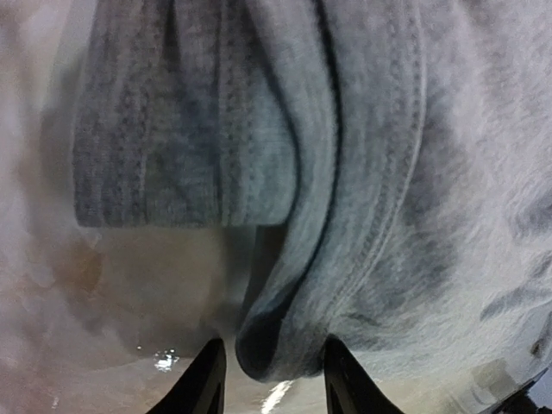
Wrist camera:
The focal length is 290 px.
Of point 505,222 and point 311,238, which one is farther from the camera? Reply in plain English.

That would be point 505,222.

Of point 190,283 and point 489,260, which one is farther from the camera? Reply in plain English.

That would be point 489,260.

point 116,301 further than 40mm from cam
Answer yes or no.

yes

Distance, point 505,222 to point 190,283? In millimetres, please. Reply in plain English.

Around 126mm, point to point.

